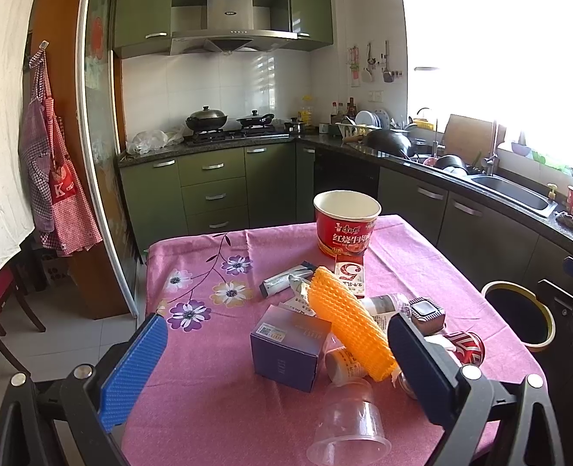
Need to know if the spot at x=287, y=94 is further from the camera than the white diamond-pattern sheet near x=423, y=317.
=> can't see any white diamond-pattern sheet
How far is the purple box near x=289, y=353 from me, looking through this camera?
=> roughly 251 mm
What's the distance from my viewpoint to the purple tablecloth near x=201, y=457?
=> roughly 190 mm
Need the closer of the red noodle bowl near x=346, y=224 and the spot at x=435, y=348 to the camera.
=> the spot at x=435, y=348
